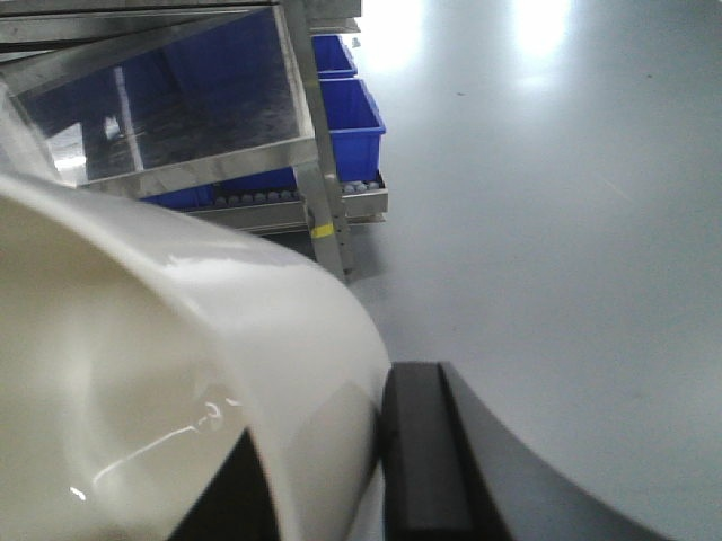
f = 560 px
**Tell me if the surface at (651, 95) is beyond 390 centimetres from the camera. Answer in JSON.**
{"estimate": false}

